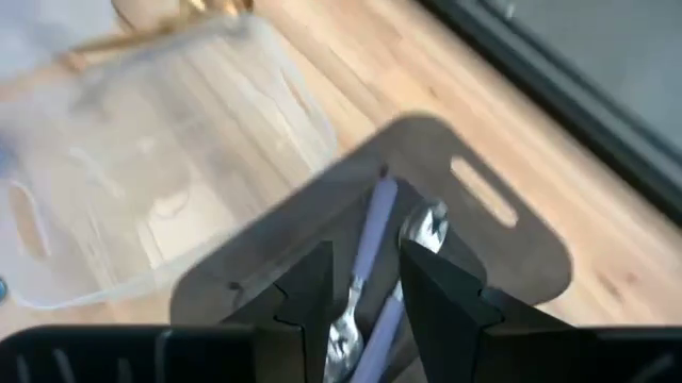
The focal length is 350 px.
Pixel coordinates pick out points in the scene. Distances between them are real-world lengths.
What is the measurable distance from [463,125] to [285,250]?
19.5 centimetres

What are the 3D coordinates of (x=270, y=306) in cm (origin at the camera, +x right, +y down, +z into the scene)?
(-1.2, 2.1, 6.3)

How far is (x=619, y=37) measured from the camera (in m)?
0.356

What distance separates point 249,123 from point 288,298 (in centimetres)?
26.2

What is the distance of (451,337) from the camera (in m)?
0.072

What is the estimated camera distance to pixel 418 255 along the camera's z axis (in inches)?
3.67

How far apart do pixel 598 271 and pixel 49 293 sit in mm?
424

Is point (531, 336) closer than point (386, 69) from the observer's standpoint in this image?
Yes

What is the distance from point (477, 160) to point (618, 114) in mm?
204

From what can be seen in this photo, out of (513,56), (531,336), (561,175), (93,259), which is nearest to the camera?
(531,336)

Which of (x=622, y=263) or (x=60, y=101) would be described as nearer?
(x=622, y=263)

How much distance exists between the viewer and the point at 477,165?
0.222 meters

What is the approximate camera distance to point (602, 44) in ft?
1.154

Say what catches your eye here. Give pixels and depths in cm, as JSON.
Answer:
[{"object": "pale-handled silver utensil", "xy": [368, 250], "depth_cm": 26.3}, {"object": "tray", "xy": [480, 228], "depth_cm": 25.9}]

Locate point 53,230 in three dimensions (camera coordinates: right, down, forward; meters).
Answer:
(-0.223, 0.029, 0.268)

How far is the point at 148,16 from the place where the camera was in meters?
0.340

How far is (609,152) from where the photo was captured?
0.302m

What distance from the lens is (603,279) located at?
27.4 cm
